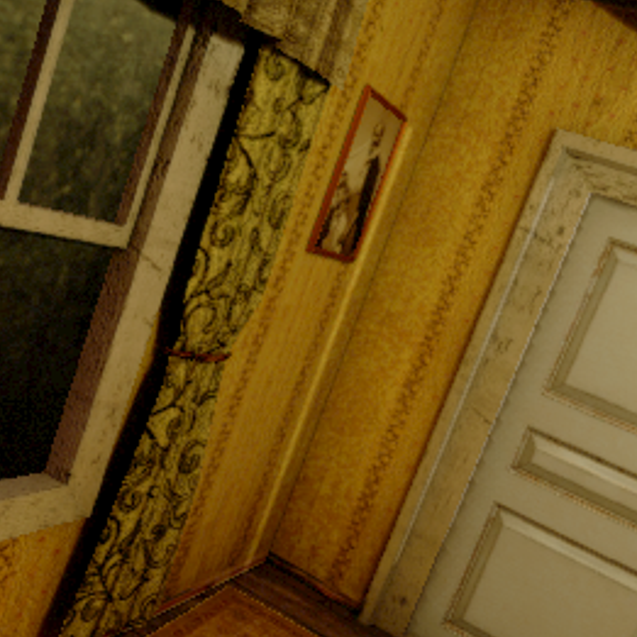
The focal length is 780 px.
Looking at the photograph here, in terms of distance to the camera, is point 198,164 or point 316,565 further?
point 316,565

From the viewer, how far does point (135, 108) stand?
2.10 meters

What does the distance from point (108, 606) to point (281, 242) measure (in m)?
1.34

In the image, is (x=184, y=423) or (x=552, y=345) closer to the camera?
(x=184, y=423)

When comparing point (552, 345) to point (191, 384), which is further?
point (552, 345)

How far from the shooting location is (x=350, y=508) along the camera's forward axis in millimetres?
3638

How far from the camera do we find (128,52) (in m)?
2.01

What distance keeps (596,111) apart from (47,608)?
278 centimetres

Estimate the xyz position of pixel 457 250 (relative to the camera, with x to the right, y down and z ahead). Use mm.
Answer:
(626, -288, 3471)

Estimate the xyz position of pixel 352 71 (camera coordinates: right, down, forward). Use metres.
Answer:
(0.13, -0.85, 2.79)

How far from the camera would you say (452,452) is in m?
3.43

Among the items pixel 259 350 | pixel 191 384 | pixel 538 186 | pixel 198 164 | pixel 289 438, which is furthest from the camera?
pixel 289 438

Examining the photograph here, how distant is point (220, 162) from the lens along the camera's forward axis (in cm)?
233

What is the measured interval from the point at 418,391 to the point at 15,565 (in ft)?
6.22

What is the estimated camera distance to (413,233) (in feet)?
11.7

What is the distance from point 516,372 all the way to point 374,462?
78cm

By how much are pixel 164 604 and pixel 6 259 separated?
1.73 m

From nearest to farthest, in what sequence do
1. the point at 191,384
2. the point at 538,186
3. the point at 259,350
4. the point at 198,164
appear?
the point at 198,164, the point at 191,384, the point at 259,350, the point at 538,186

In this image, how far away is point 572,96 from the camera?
10.8 ft

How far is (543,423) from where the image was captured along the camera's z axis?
131 inches

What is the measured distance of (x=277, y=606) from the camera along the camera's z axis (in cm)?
343

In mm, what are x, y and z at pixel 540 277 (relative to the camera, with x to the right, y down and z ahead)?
(952, -163, 3305)

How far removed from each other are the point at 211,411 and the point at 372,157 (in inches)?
48.8
